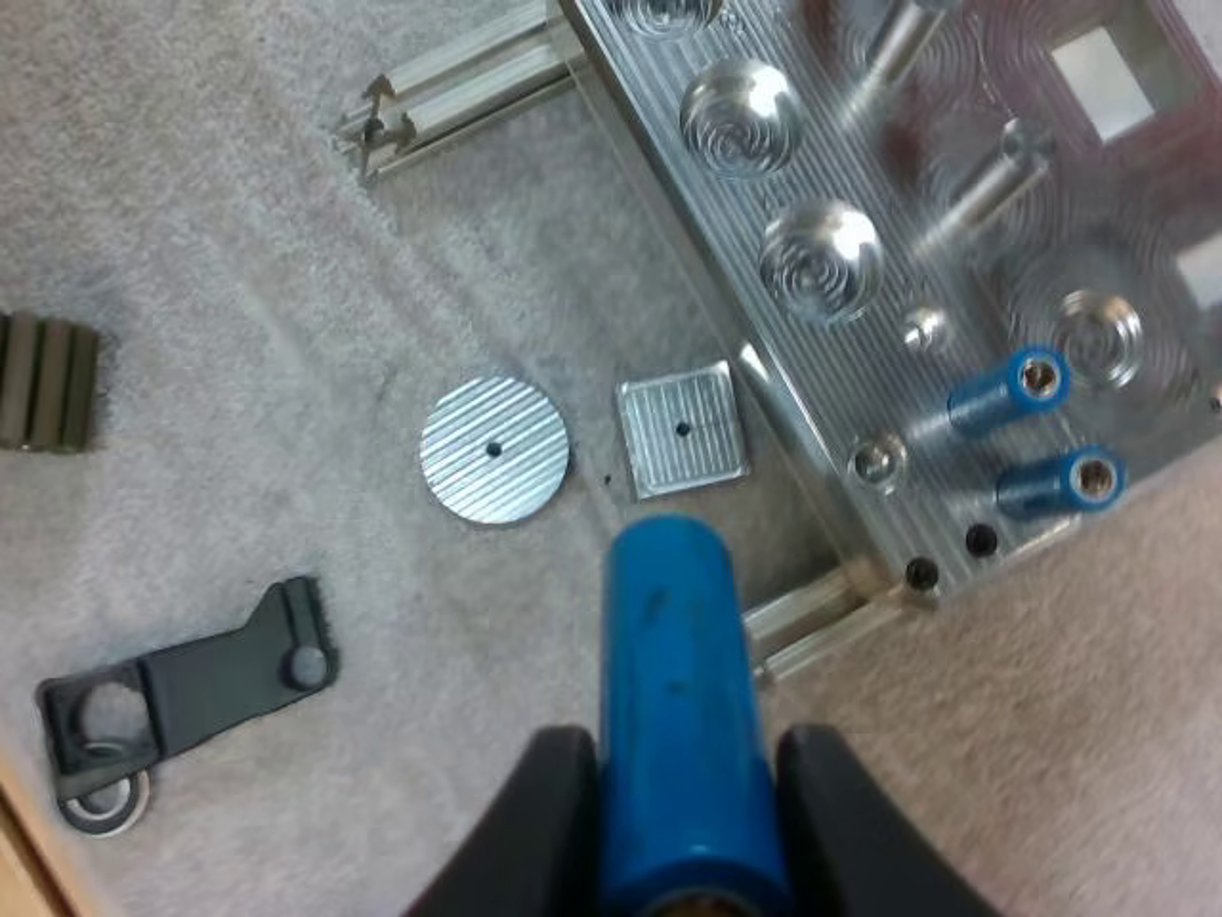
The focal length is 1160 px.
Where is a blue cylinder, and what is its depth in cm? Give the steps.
Position in the image: (1028, 383)
Edge pixels: (998, 366), (1018, 419)
Size in pixels = sqrt((1018 - 998)**2 + (419 - 366)**2) = 57 px
Physical size ~ 1.6 cm
Depth = focal length * physical size / size in pixels = 1160 * 1.6 / 57 = 32.6 cm
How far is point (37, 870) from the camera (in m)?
0.388
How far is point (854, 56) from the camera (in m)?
0.382
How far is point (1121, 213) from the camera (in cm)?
38.4
